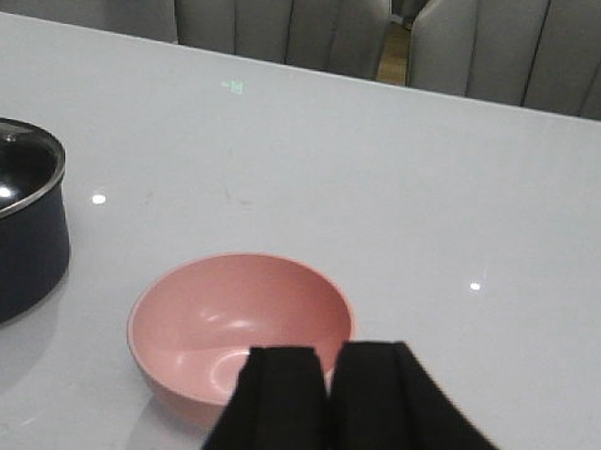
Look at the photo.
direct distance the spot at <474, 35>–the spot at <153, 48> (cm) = 66
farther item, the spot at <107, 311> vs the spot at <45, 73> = spot at <45, 73>
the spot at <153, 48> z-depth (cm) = 96
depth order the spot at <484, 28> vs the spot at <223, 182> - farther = spot at <484, 28>
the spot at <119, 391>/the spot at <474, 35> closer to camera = spot at <119, 391>
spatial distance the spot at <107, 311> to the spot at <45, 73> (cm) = 51
